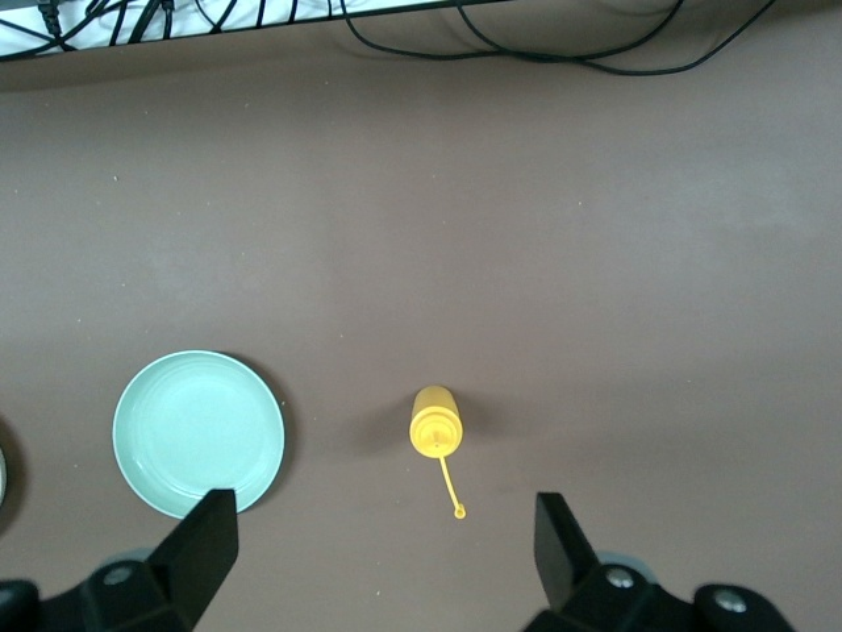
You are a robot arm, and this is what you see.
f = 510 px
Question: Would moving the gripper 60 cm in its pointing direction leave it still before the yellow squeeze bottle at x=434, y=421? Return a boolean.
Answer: false

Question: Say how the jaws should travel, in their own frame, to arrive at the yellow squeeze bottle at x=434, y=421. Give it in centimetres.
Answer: right: 2.3 cm, then down: 6.5 cm, then forward: 28.3 cm

